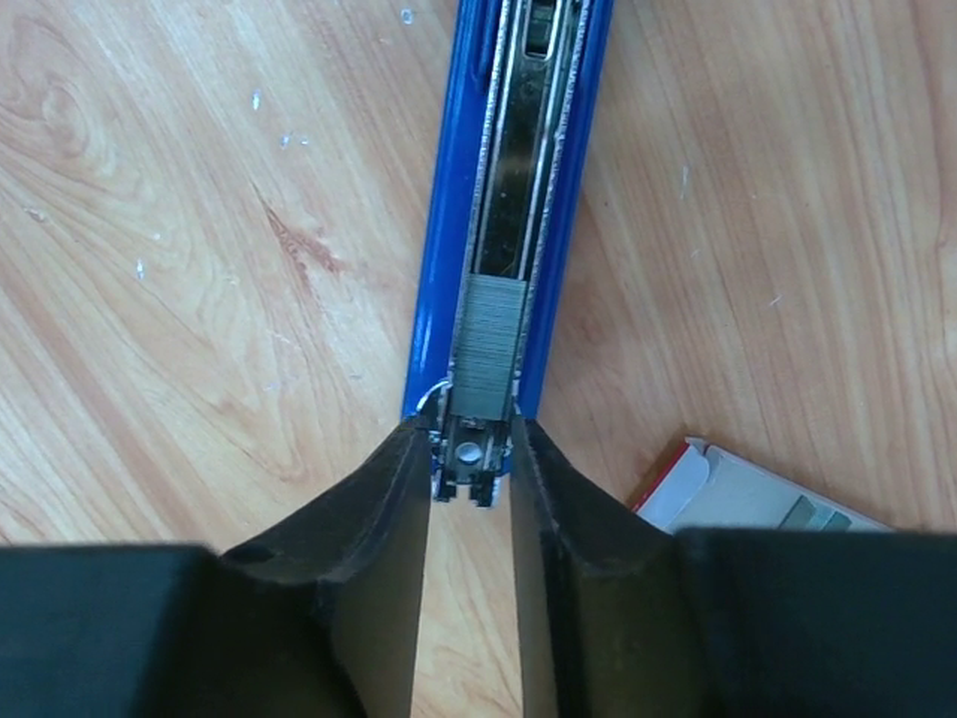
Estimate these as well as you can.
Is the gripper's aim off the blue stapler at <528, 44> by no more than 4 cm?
no

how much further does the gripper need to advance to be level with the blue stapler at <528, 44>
around 0.039 m

